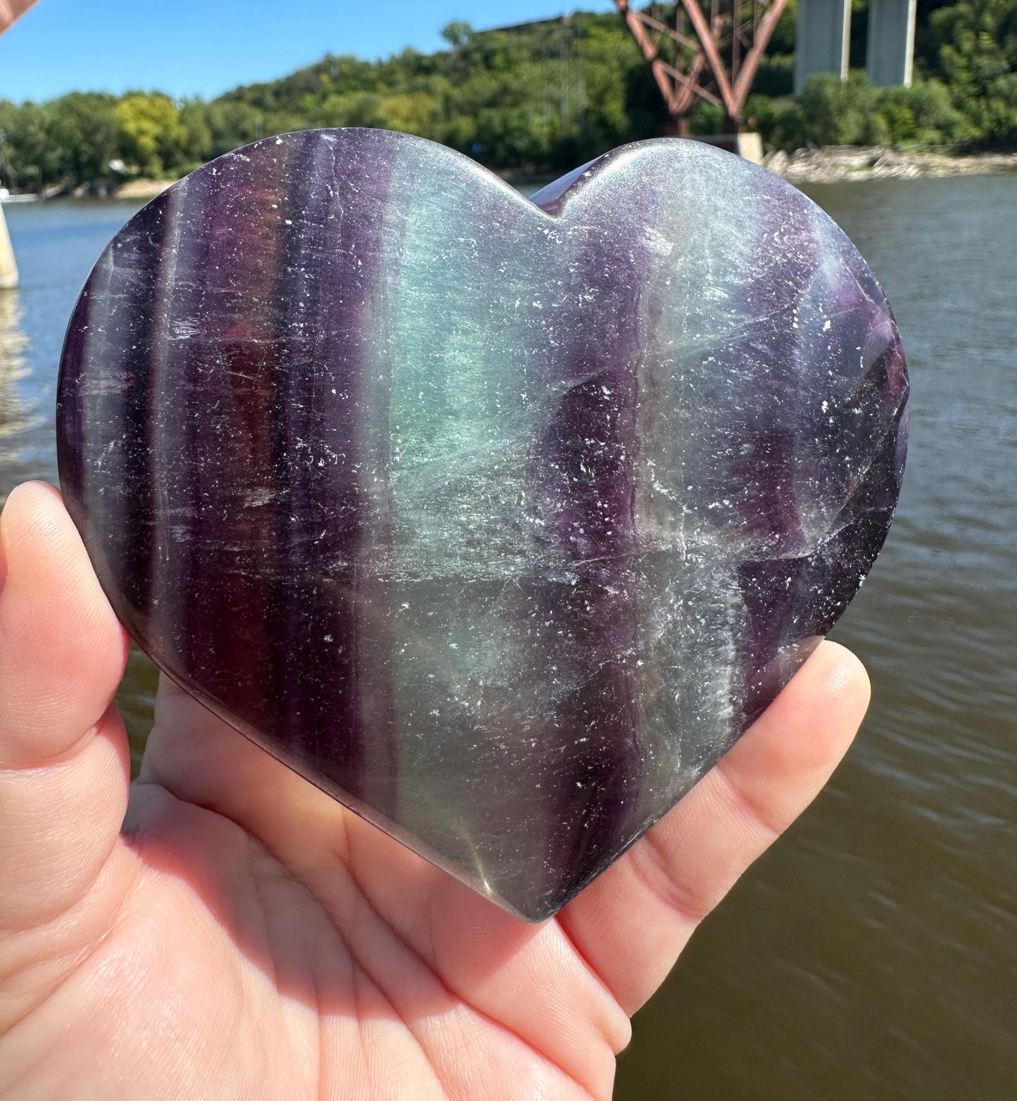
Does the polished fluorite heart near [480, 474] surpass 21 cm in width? no
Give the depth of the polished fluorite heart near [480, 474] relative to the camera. The polished fluorite heart near [480, 474] is at a depth of 7.6 in.
